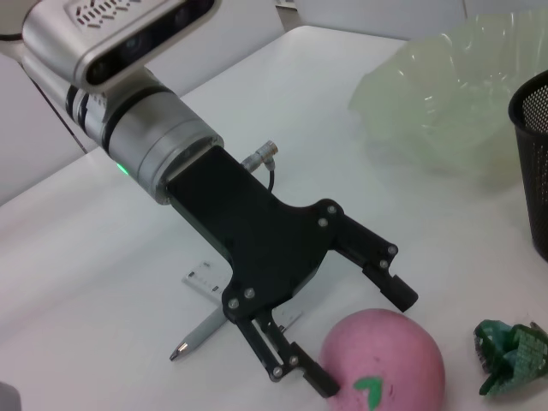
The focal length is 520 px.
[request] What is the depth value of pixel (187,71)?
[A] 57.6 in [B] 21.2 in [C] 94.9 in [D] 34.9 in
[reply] D
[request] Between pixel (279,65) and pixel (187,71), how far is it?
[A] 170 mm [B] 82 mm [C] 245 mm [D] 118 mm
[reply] A
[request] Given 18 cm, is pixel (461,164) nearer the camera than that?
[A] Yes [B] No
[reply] B
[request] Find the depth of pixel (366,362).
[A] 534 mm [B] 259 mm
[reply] B
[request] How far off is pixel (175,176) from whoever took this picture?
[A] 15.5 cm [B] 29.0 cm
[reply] B
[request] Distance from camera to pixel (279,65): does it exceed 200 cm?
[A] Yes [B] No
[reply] B
